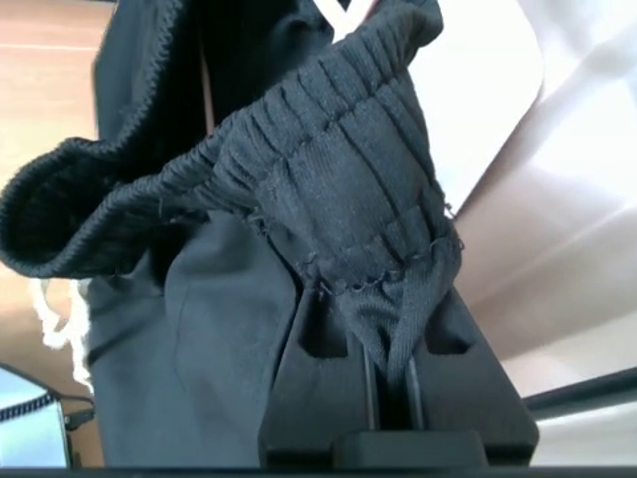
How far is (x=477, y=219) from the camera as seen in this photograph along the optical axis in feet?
1.99

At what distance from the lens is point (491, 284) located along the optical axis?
628mm

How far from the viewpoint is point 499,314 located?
63.3 cm

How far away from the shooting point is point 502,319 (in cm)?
63.2

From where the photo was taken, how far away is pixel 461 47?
0.50 meters

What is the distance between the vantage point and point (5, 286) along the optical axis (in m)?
1.06

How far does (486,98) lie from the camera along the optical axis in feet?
1.66

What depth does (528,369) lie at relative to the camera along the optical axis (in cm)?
62.1

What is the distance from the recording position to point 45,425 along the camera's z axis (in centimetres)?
77.5
